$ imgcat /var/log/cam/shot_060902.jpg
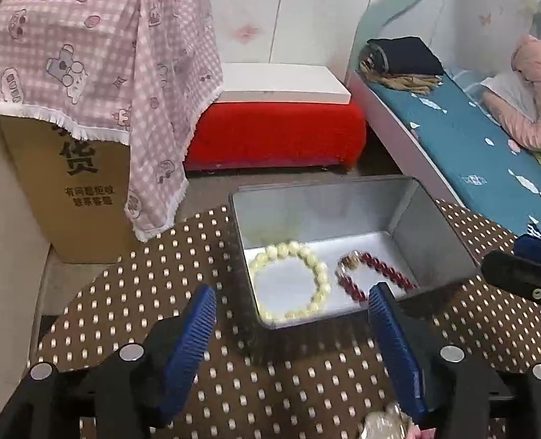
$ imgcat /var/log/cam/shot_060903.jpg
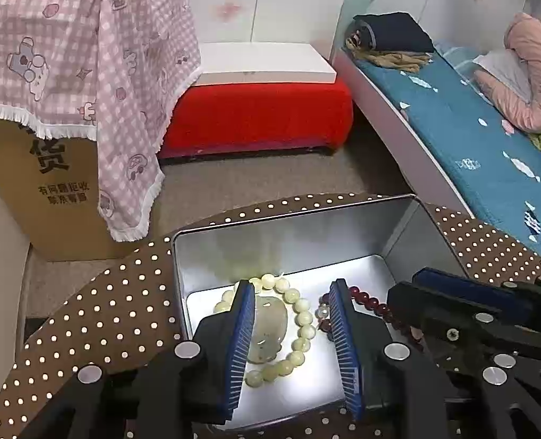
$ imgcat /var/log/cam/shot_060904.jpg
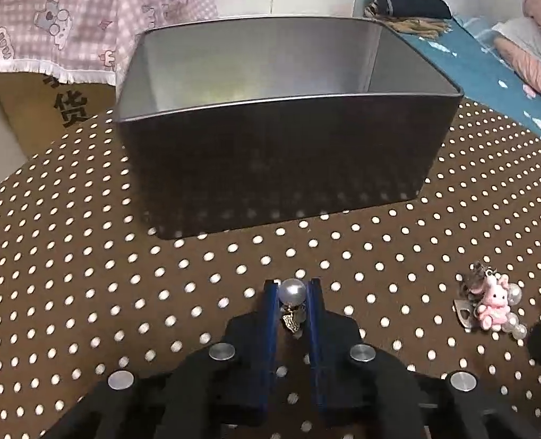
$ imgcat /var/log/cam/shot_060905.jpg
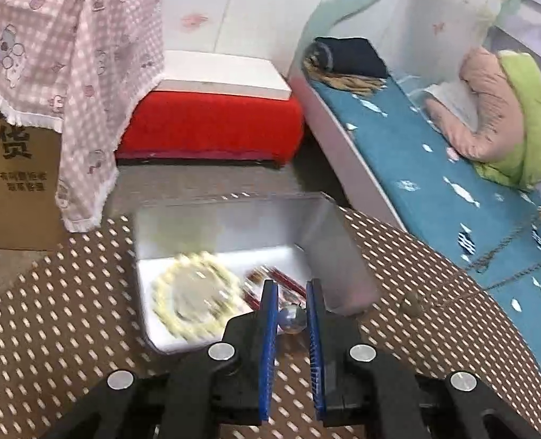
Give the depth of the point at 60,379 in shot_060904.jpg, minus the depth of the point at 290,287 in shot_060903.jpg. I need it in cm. -10.6 centimetres
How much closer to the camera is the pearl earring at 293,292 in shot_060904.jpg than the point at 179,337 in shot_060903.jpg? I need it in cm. 5.8 centimetres
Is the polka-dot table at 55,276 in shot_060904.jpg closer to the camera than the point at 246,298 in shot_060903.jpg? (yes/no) no
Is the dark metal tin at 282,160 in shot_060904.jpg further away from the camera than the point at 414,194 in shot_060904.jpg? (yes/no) no
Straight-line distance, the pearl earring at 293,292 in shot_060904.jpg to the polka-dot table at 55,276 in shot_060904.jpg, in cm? 11.7 centimetres
